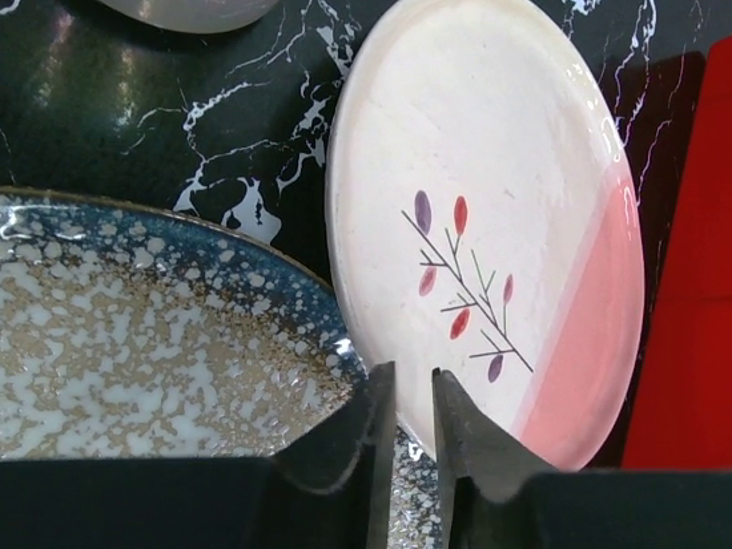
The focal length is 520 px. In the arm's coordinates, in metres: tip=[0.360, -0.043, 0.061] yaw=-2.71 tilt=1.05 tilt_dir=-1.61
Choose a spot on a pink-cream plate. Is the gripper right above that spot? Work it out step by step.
Pink-cream plate: at (485, 234)
Where the gripper would land: (351, 370)
Gap right in the image ≈ 0.056 m
Gap up in the image ≈ 0.052 m
Image right, in the arm's axes = (cos(yaw), sin(yaw)) = (cos(-2.71), sin(-2.71)) = (-0.908, -0.418)
Image up, in the arm's axes = (-sin(yaw), cos(yaw)) = (0.418, -0.908)
Move = gap right × image right + gap up × image up = 0.056 × (-0.908, -0.418) + 0.052 × (0.418, -0.908) = (-0.029, -0.071) m
New position = tip + move = (0.360, -0.043) + (-0.029, -0.071) = (0.331, -0.114) m
Length of the move = √((-0.029)² + (-0.071)²) = 0.077 m
Lined up (within 0.02 m)? 0.077 ≥ 0.02, so no
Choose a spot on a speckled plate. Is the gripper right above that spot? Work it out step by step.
Speckled plate: at (157, 334)
Where the gripper would land: (351, 370)
Gap right in the image ≈ -0.059 m
Gap up in the image ≈ 0.012 m
Image right, in the arm's axes = (cos(yaw), sin(yaw)) = (cos(-2.71), sin(-2.71)) = (-0.908, -0.418)
Image up, in the arm's axes = (-sin(yaw), cos(yaw)) = (0.418, -0.908)
Move = gap right × image right + gap up × image up = -0.059 × (-0.908, -0.418) + 0.012 × (0.418, -0.908) = (0.059, 0.014) m
New position = tip + move = (0.360, -0.043) + (0.059, 0.014) = (0.419, -0.029) m
Length of the move = √(0.059² + 0.014²) = 0.061 m
Lined up (within 0.02 m)? 0.061 ≥ 0.02, so no
